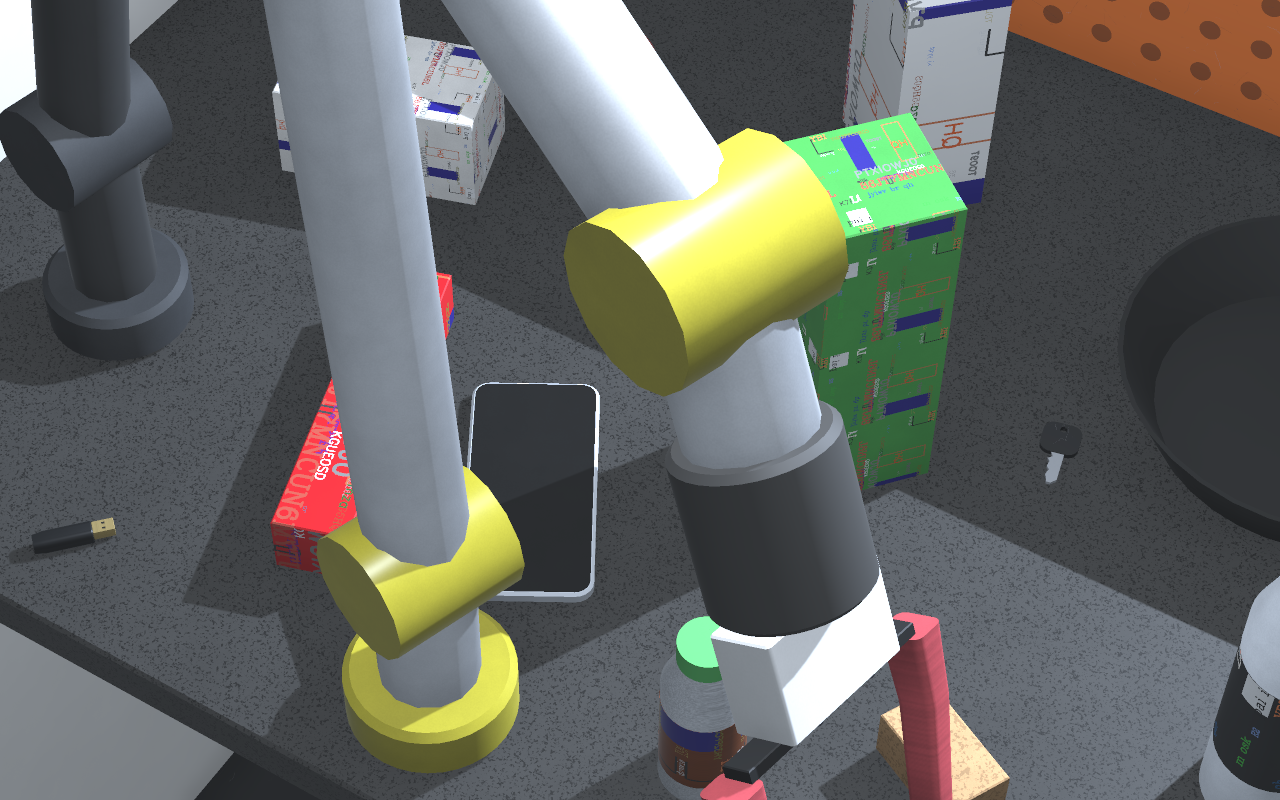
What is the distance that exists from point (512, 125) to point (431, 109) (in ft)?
0.33

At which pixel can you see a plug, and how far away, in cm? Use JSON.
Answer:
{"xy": [72, 535], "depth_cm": 142.3}

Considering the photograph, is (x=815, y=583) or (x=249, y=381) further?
(x=249, y=381)

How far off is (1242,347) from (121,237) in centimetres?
64.9

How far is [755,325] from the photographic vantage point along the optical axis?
91.2 cm

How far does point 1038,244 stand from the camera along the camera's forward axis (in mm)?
1588

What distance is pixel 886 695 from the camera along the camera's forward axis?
4.504 feet

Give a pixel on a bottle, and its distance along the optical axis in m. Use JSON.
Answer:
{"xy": [694, 715], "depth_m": 1.269}

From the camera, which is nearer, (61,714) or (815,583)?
(815,583)

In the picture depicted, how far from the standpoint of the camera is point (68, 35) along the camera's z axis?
1.33m

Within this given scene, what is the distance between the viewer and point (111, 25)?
1336 mm

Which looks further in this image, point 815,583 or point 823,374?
point 823,374

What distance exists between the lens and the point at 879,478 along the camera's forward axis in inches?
57.41

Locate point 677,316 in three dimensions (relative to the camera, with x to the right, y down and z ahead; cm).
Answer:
(1.3, -2.8, 88.8)

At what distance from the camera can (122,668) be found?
1384 mm

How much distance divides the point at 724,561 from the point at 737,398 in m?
0.07

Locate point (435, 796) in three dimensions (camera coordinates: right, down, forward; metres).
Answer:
(-0.104, 0.202, 1.330)

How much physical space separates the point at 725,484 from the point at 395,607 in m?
0.34

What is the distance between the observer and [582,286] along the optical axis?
0.93 metres
